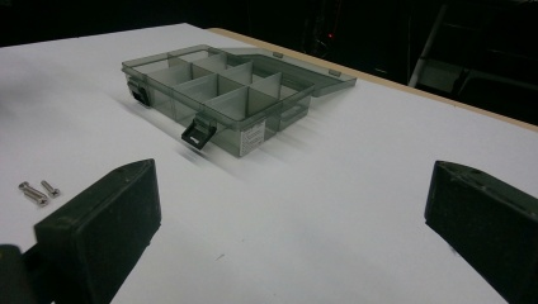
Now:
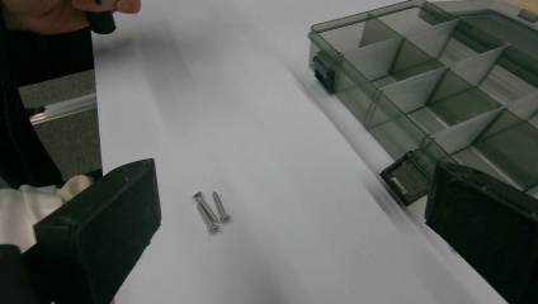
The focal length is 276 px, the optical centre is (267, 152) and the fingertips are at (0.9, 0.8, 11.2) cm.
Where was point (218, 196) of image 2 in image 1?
[46, 182]
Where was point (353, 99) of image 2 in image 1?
[166, 107]
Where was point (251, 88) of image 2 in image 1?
[77, 113]
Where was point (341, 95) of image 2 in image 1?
[158, 107]
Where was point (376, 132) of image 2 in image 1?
[181, 120]
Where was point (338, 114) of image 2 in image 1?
[155, 118]
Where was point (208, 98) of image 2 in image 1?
[32, 124]
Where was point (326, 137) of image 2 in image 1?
[146, 131]
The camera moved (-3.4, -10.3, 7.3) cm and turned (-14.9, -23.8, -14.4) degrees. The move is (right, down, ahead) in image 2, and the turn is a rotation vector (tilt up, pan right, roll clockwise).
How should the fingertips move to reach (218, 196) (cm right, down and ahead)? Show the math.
Match in image 1: (46, 182)
Lens distortion: small
Corrected for the turn = (46, 182) rotated by (14.9, 23.8, 14.4) degrees = (198, 77)
Parallax in y = 77 - 196 = -119 px
Pixels from centre = 77 - 152 = -75 px
Depth = (focal length * move down - pixels from centre * move ahead) / parallax = (276 * (-10.3) - (-75) * 7.3) / (-119) = (-2842.8 - (-547.5)) / (-119) = -2295.3 / (-119) = 19.3 cm
Right of the camera = (x - centre x) * depth / focal length = (218 - 267) * 19.3 / 276 = -3.4 cm
Down from the camera = (y - centre y) * depth / focal length = (196 - 152) * 19.3 / 276 = 3.1 cm
From the fingertips = (right, down, depth) - fingertips = (-3.4, 3.1, 19.3) - (0.9, 0.8, 11.2) = (-4.3, 2.3, 8.1) cm
Would closing now pinch that exact spot? no
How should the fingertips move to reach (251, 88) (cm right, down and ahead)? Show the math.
Match in image 1: (77, 113)
Lens distortion: small
Corrected for the turn = (77, 113) rotated by (14.9, 23.8, 14.4) degrees = (227, 18)
Parallax in y = 18 - 88 = -70 px
Pixels from centre = 18 - 152 = -134 px
Depth = (focal length * move down - pixels from centre * move ahead) / parallax = (276 * (-10.3) - (-134) * 7.3) / (-70) = (-2842.8 - (-978.2)) / (-70) = -1864.6 / (-70) = 26.6 cm
Right of the camera = (x - centre x) * depth / focal length = (251 - 267) * 26.6 / 276 = -1.5 cm
Down from the camera = (y - centre y) * depth / focal length = (88 - 152) * 26.6 / 276 = -6.2 cm
From the fingertips = (right, down, depth) - fingertips = (-1.5, -6.2, 26.6) - (0.9, 0.8, 11.2) = (-2.4, -7.0, 15.4) cm
Would closing now pinch that exact spot? no
